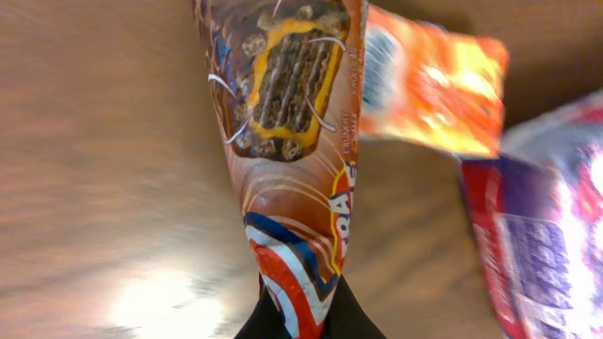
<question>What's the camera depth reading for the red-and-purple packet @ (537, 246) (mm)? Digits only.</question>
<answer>131</answer>
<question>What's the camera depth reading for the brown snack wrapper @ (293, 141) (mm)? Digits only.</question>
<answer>67</answer>
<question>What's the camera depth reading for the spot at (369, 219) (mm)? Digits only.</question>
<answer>161</answer>
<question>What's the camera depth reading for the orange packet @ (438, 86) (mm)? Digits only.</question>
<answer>130</answer>
